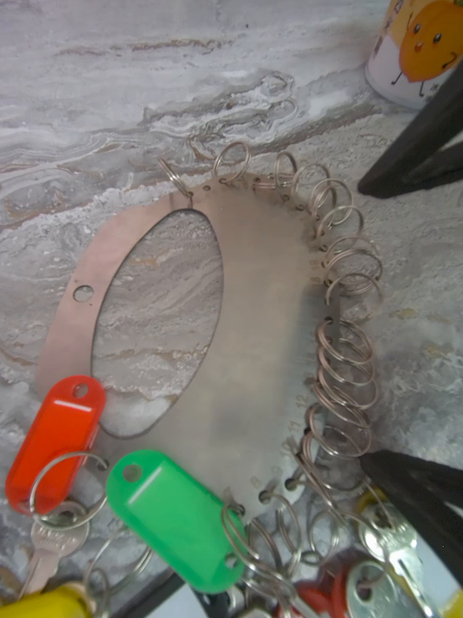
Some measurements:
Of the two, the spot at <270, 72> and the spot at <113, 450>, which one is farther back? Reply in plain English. My answer is the spot at <270, 72>.
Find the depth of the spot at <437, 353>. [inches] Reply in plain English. 4.6 in or so.
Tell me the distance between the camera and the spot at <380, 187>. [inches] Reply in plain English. The camera is 3.6 in from the spot at <380, 187>.
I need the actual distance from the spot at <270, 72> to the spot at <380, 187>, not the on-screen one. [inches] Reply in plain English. About 6.6 in, straight-line.
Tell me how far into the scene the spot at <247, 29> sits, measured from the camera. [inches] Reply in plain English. Looks like 8.7 in.
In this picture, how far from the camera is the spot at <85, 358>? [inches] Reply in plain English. About 4.4 in from the camera.
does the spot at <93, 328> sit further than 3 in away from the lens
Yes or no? Yes
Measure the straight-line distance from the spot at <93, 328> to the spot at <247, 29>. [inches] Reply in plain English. ~10.2 in
